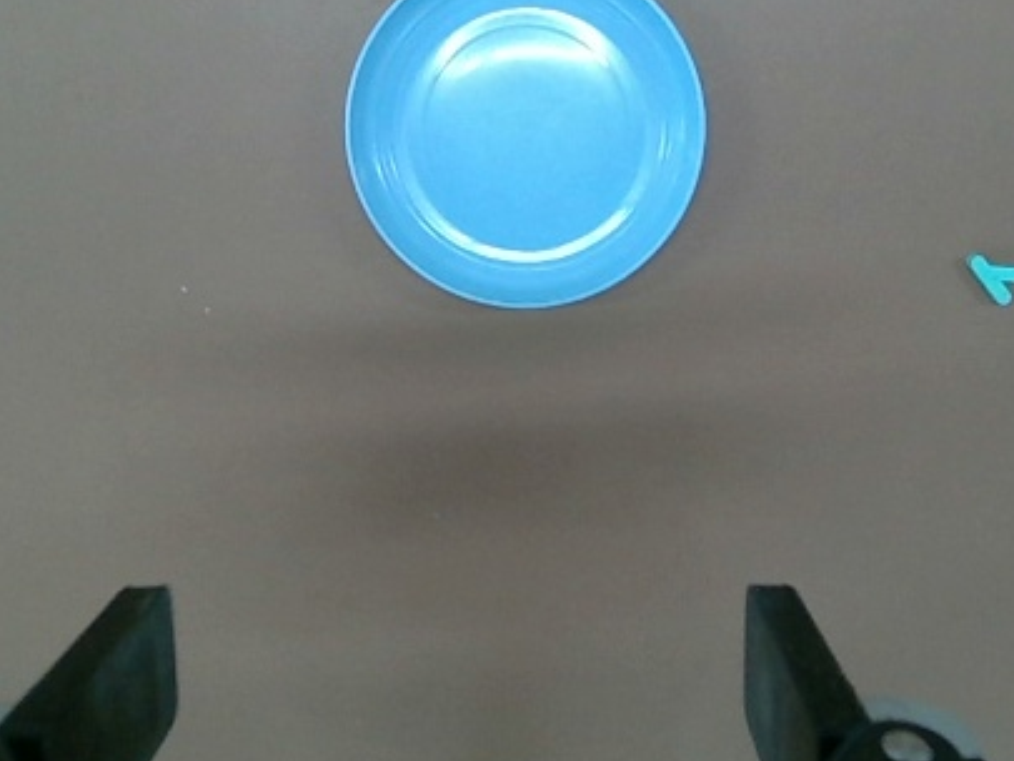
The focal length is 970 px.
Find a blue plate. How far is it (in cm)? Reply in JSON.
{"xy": [524, 91], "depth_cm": 54.6}
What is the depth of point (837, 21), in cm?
54.6
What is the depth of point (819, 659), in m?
0.125
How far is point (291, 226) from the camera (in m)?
0.564
